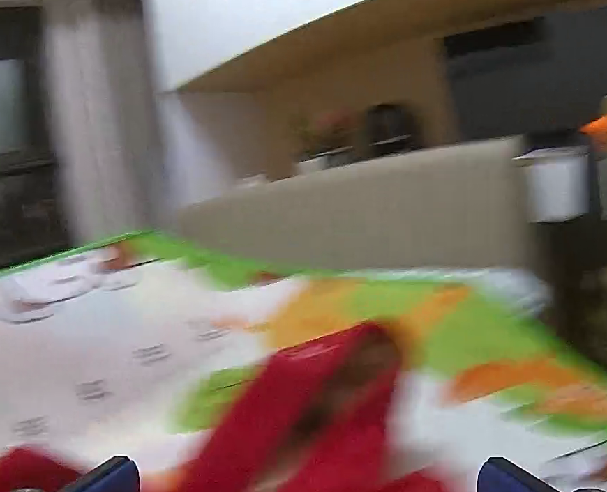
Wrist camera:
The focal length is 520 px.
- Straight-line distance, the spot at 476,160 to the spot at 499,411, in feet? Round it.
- roughly 3ft
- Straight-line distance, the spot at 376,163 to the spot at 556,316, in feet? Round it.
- roughly 2ft
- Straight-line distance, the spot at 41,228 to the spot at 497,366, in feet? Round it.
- roughly 8ft
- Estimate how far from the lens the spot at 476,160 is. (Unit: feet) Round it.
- roughly 4ft
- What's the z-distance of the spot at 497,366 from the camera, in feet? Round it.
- roughly 2ft
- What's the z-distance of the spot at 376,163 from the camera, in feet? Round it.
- roughly 5ft
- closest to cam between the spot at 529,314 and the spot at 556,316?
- the spot at 529,314
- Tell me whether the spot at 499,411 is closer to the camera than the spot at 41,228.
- yes
